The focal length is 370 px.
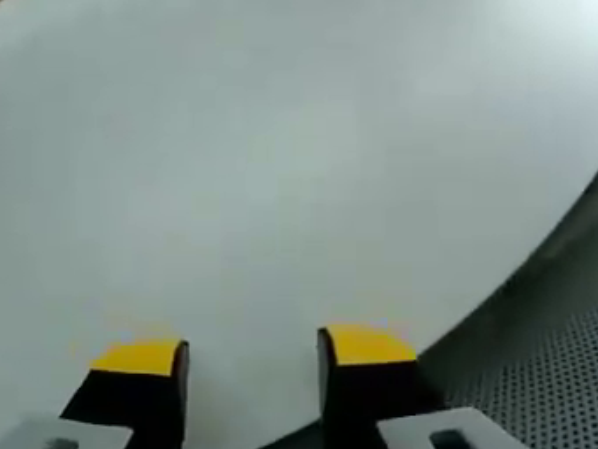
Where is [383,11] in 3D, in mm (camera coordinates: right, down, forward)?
(59, -135, 210)

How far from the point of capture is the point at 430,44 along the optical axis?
0.20 meters

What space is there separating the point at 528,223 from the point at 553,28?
0.672 ft

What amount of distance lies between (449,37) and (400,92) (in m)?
0.07

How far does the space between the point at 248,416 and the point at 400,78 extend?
7.10 inches

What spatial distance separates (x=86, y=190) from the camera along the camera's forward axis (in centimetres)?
14.9

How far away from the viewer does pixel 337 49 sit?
0.19 meters

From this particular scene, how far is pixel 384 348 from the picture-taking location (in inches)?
3.87

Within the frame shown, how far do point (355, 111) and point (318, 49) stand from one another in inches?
1.79

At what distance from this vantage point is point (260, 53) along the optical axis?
0.19 metres

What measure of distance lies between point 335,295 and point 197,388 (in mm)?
65

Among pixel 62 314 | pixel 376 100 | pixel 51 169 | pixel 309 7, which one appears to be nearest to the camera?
pixel 62 314

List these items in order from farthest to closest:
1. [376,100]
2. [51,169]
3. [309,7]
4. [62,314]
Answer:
[309,7] > [376,100] > [51,169] > [62,314]

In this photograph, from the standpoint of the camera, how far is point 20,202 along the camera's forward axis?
0.14 m

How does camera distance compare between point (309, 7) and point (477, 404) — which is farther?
point (309, 7)

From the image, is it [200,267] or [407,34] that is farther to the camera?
[407,34]

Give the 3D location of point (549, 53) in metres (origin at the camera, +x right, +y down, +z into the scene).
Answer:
(0.202, -0.120, 0.220)

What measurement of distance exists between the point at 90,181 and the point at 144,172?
0.03m

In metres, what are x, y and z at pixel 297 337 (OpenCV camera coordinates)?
(0.000, 0.044, 0.140)

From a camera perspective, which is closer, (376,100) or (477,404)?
(477,404)

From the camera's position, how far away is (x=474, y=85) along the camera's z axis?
0.20m

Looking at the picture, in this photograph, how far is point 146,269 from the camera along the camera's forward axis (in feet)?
0.46

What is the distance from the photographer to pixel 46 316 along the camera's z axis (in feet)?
0.42
